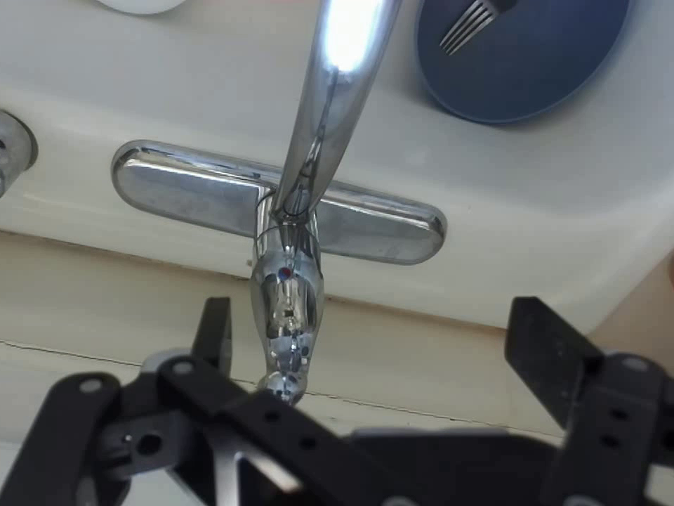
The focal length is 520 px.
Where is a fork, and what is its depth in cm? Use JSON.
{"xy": [467, 28], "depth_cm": 48.1}
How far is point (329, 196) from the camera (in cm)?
37.6
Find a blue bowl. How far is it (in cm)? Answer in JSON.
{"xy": [530, 69], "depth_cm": 48.9}
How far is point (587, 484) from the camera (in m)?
0.073
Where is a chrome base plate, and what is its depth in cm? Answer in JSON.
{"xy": [196, 191], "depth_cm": 37.9}
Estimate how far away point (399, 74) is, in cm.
47.8
